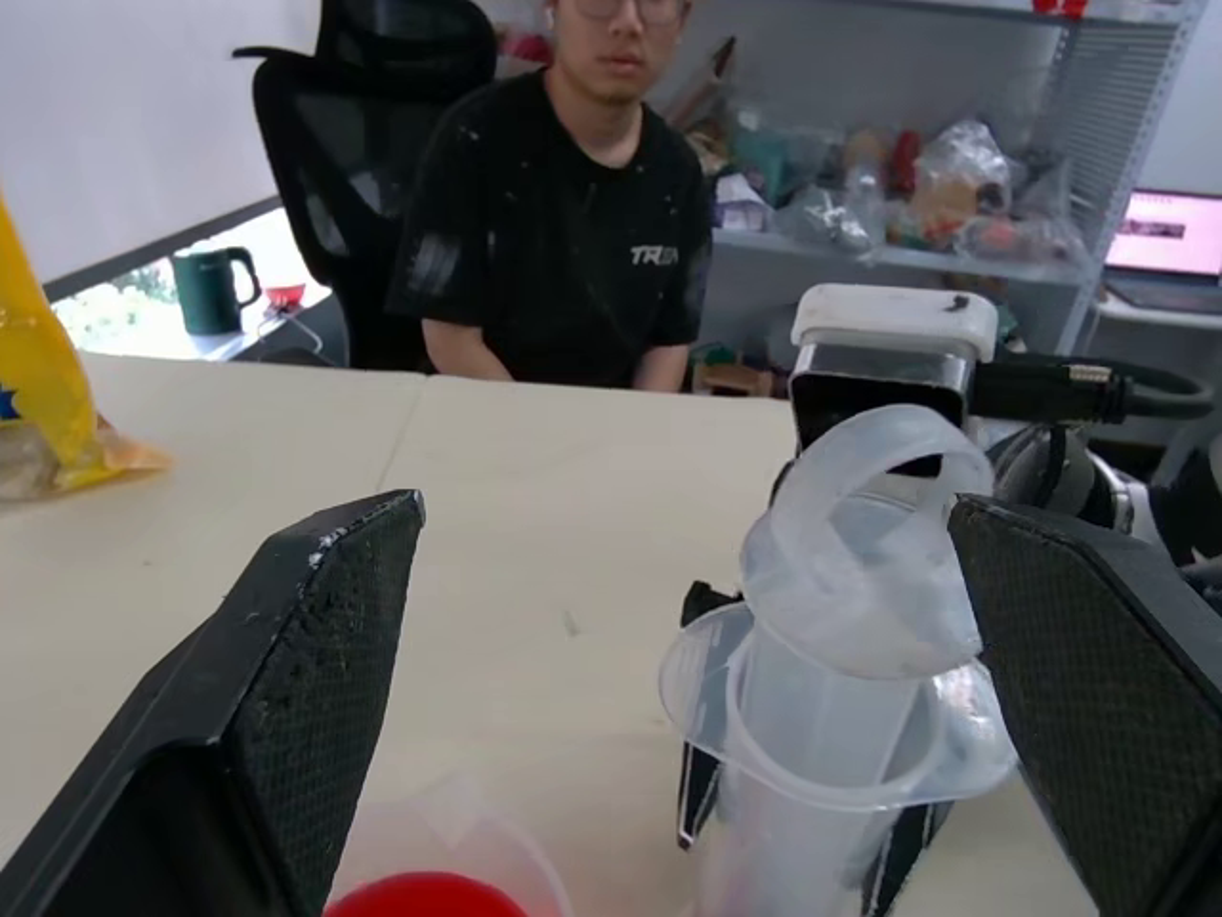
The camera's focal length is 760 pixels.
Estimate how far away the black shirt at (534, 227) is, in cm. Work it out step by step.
Actual size: about 37.7 cm
Endpoints: (416, 189), (703, 283)
Size in the image = sqrt((703 - 416)^2 + (283 - 189)^2) = 302 px
Depth = focal length * actual size / size in the image = 760 * 37.7 / 302 = 94.9 cm
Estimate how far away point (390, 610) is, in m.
0.088
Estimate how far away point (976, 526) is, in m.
0.094
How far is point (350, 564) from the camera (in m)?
0.078
